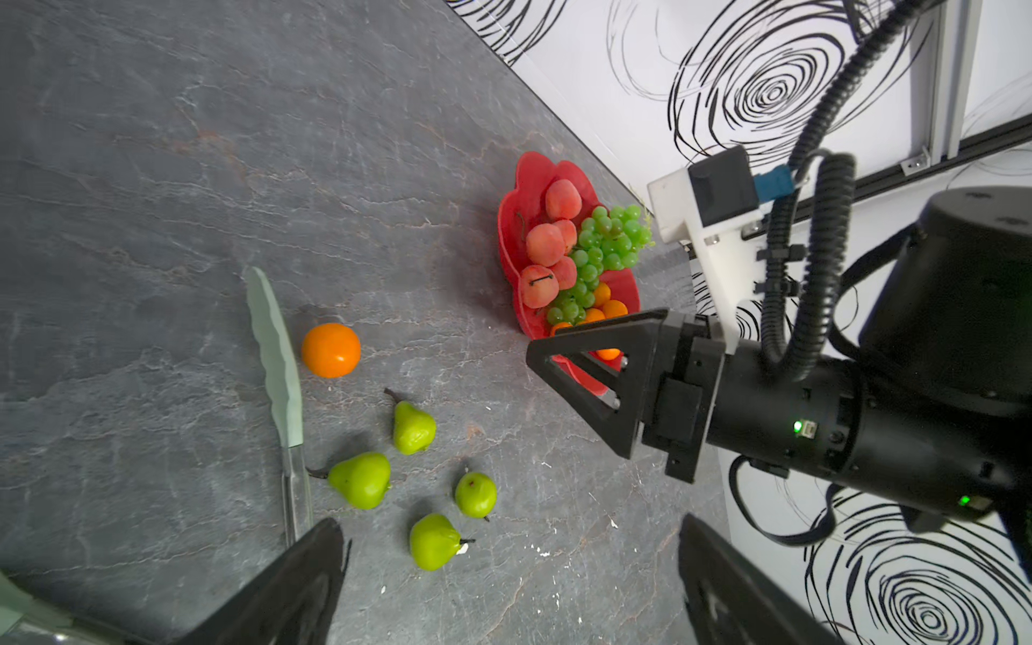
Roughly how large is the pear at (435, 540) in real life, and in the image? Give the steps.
Physical span ≈ 3.1 cm
Opposite edges: (419, 520), (450, 558)
Span in the image = √((450 − 419)² + (558 − 520)²) = 49 px
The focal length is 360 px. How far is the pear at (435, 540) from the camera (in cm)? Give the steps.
Depth = focal length × physical span / span in the image = 360 × 3.1 / 49 = 22.8 cm
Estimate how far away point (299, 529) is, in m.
0.190
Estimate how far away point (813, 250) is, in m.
0.125
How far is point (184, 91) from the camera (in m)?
0.213
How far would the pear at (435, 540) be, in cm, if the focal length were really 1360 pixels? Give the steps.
Depth = focal length × physical span / span in the image = 1360 × 3.1 / 49 = 86.0 cm
